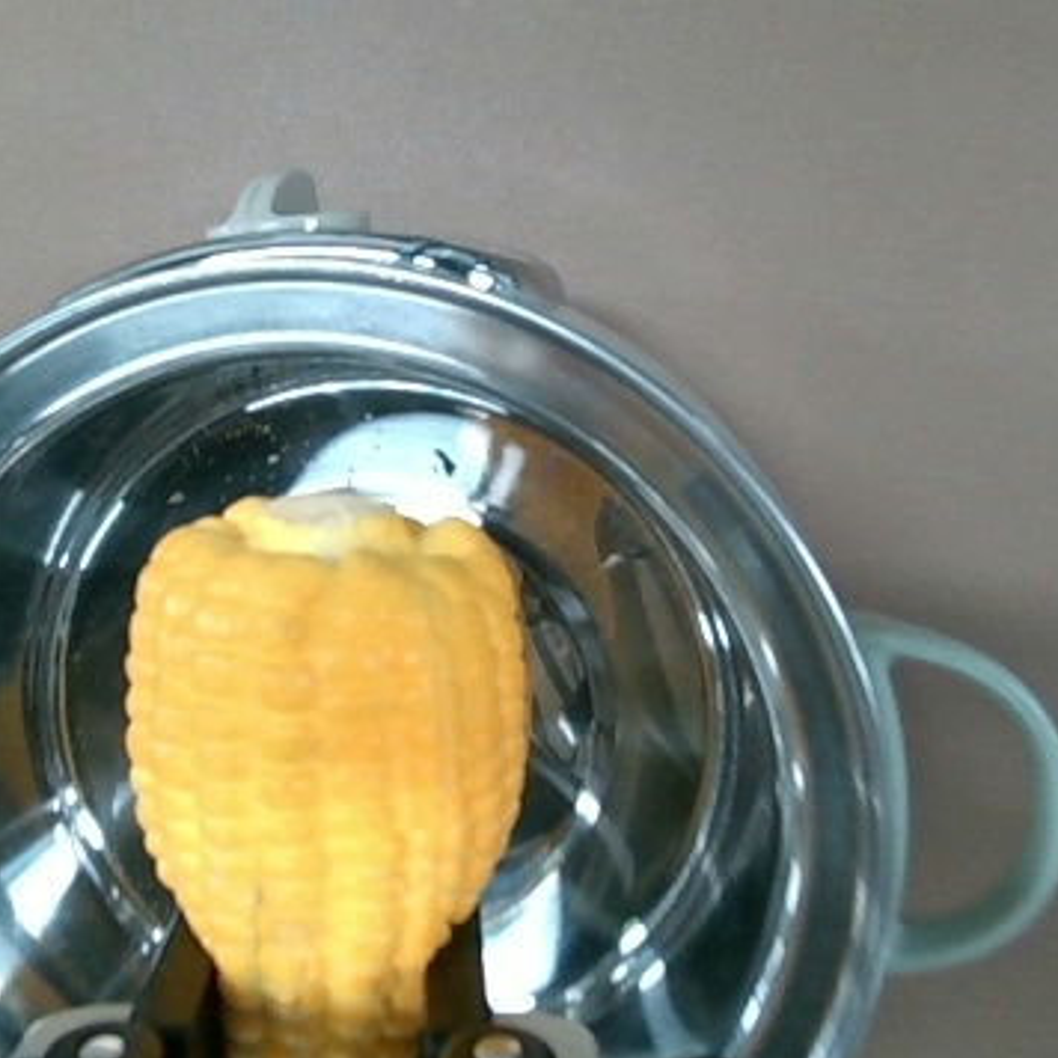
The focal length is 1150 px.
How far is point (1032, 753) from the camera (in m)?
0.23
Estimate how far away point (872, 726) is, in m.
0.22
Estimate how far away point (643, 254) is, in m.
0.34
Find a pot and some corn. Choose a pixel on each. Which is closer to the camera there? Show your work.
Pot: pixel (783, 931), depth ~ 24.2 cm
Corn: pixel (328, 690), depth ~ 12.6 cm
Compare the depths: 12.6 < 24.2
Closer: corn
